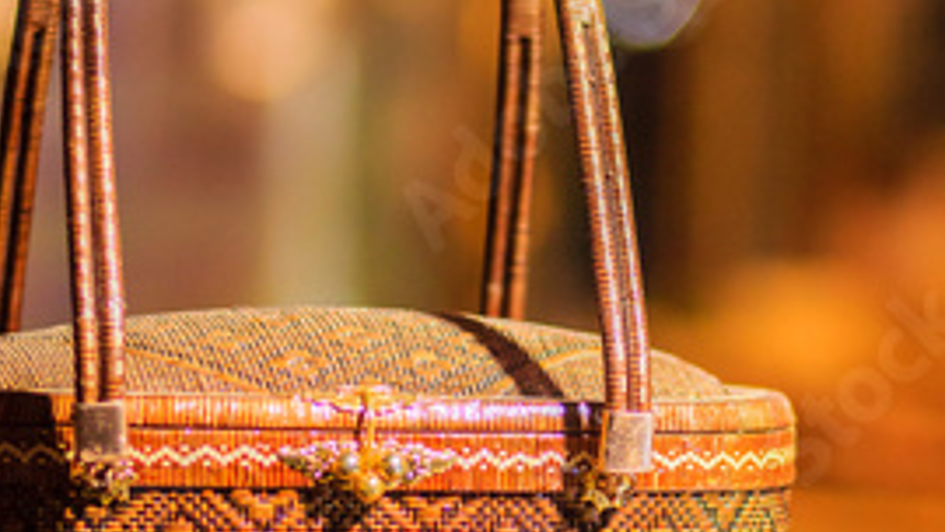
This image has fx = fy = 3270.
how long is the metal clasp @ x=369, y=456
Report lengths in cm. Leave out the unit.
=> 3.4
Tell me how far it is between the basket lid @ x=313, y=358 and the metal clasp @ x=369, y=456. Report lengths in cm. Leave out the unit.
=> 2.8
